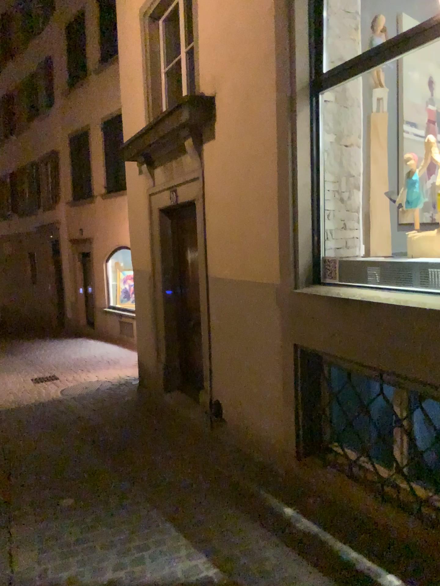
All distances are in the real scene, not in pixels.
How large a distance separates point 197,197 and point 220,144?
679 millimetres

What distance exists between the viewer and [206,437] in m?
4.48

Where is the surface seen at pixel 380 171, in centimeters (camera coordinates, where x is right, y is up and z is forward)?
(113, 80, 341)

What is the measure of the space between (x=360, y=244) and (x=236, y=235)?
3.39ft

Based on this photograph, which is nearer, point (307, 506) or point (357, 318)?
point (357, 318)

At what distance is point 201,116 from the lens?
4.24 m

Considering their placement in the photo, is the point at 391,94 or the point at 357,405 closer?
the point at 357,405

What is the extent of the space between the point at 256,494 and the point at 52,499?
142cm

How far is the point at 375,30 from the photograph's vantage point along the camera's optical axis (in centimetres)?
395

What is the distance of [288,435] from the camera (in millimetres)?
3559

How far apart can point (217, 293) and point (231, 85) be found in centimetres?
179

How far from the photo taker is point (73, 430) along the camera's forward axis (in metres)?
4.85

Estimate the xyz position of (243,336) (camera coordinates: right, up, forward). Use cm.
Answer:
(20, -42, 412)

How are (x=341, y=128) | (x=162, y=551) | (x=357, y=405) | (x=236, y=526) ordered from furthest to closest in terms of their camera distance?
(x=341, y=128) > (x=357, y=405) > (x=236, y=526) > (x=162, y=551)

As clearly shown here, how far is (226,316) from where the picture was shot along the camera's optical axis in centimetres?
437

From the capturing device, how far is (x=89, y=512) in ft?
10.5

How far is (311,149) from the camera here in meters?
3.32

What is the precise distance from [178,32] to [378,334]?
12.7ft

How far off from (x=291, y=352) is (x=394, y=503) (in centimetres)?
113

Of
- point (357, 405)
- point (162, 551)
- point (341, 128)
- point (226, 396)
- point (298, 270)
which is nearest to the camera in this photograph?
point (162, 551)

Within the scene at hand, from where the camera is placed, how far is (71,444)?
14.7ft

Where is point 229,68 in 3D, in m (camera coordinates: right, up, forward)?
(0.08, 1.78, 3.98)
